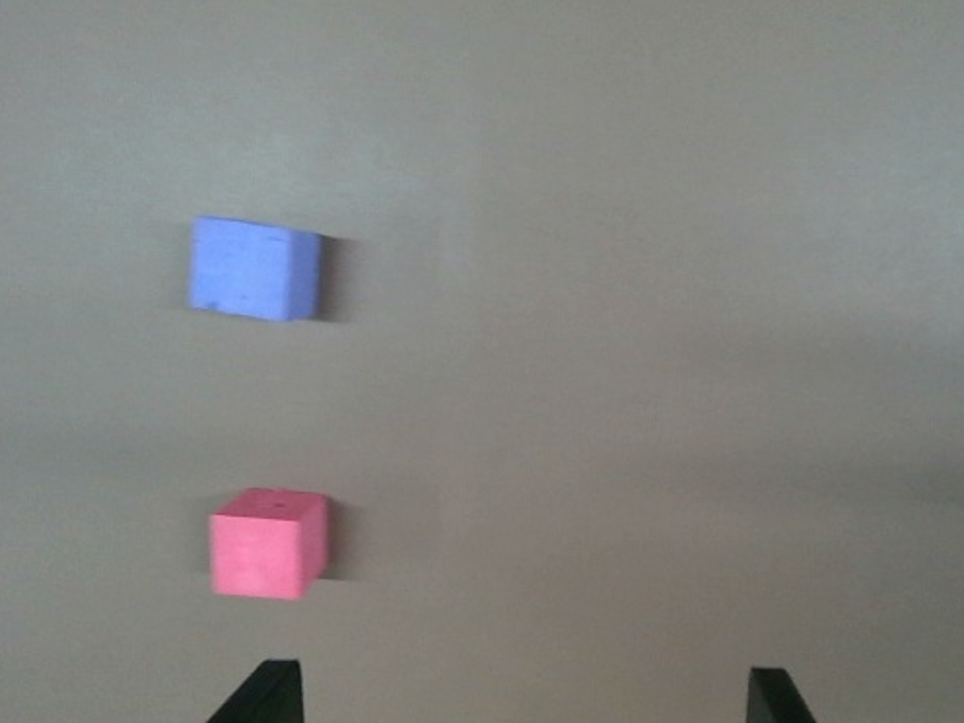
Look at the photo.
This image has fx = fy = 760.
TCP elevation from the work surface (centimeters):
40.0
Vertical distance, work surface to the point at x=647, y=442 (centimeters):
0.0
